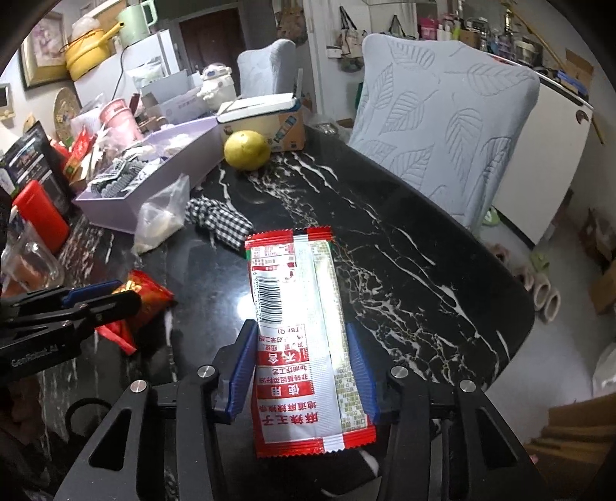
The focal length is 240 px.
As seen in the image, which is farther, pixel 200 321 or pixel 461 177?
pixel 461 177

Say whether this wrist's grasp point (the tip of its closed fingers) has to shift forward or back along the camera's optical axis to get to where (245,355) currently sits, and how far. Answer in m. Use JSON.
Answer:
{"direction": "back", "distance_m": 0.040}

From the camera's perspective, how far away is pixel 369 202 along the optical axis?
8.54 inches

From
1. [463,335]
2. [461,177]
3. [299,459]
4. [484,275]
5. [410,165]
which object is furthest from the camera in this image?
[410,165]

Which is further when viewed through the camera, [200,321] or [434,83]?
[434,83]

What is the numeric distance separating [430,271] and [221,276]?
6.41 inches

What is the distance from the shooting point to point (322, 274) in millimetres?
136

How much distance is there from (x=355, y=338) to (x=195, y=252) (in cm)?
16.6

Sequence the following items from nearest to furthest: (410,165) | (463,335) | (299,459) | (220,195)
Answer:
(299,459) < (463,335) < (220,195) < (410,165)

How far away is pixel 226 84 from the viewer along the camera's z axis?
21.23 inches

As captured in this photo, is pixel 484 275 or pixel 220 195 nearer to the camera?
pixel 484 275

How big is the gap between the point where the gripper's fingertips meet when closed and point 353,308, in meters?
0.04

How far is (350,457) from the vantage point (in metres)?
0.09

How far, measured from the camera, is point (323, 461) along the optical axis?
94mm

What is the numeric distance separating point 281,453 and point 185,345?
101 millimetres

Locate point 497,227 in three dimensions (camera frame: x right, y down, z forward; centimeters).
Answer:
(119.8, -21.7, 108.4)

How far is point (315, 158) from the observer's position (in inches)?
11.27

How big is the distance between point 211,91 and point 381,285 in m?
0.73

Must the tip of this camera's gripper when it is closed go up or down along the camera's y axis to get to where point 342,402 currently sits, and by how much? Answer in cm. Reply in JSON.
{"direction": "down", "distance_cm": 3.0}

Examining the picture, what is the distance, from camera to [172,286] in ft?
0.60

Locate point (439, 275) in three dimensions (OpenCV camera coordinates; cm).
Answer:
(10.2, 0.9, 15.7)

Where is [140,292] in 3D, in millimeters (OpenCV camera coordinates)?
(-123, 22, 148)

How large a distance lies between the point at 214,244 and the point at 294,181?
0.11 metres

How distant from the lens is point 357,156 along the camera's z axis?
11.04 inches

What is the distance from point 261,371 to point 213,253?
4.99 inches

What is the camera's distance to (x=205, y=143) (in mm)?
281

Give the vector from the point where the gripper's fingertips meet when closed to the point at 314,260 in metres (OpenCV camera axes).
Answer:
(0.006, -0.038, 0.013)
